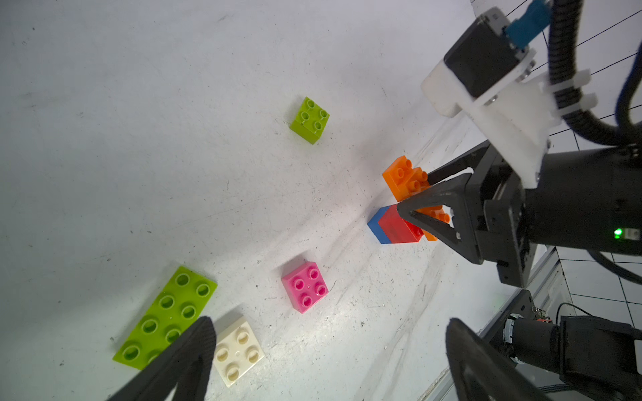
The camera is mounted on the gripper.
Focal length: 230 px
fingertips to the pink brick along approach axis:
88 mm
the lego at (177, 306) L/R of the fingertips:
left
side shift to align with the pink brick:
left 25 mm
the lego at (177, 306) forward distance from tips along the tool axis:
51 mm
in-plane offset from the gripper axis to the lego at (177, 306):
left 112 mm, down 50 mm
